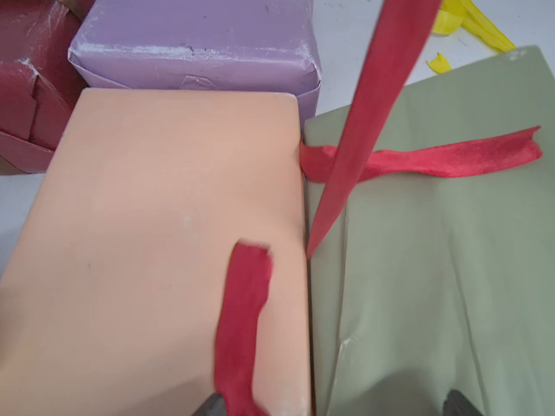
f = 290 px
1. Which way should the olive green box at (507, 295) be pushed to move it toward the middle of the photo, right or left?
(A) left
(B) right
A
2. Could the gripper sweep through the whole left half of the photo and hit the olive green box at (507, 295)?
(A) yes
(B) no
B
